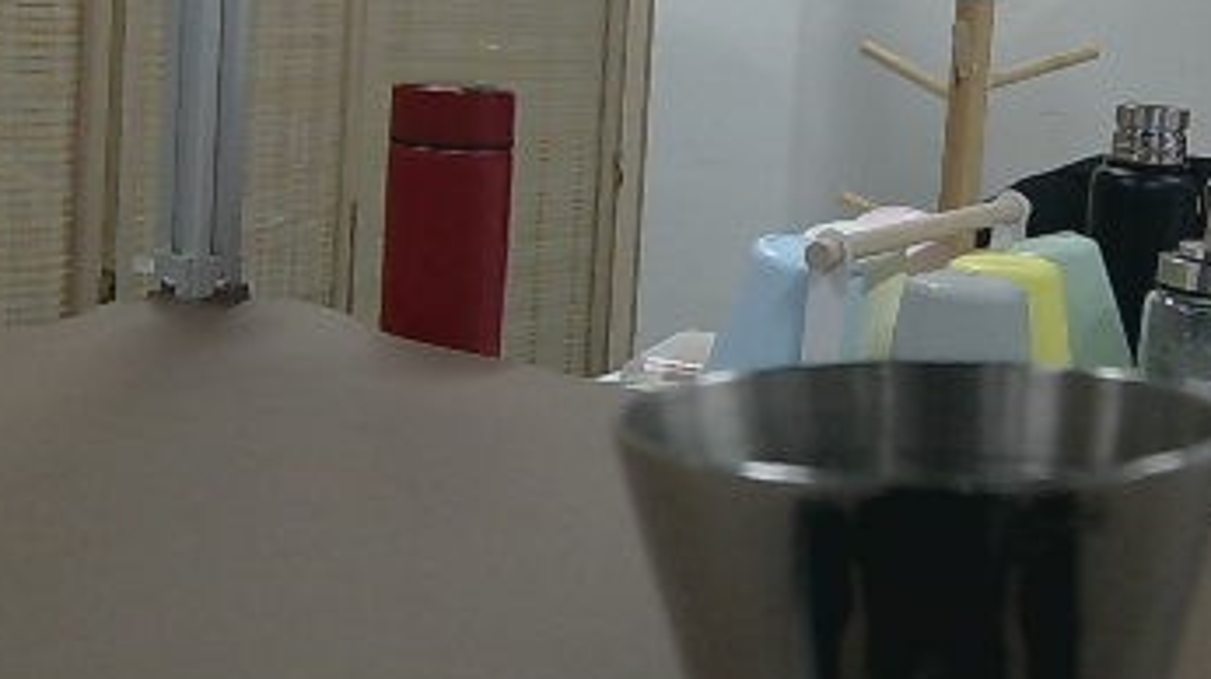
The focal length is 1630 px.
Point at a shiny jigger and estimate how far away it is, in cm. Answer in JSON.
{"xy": [932, 565], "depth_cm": 15.3}
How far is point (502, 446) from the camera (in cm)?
63.4
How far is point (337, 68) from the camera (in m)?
1.665
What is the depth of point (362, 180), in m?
1.712
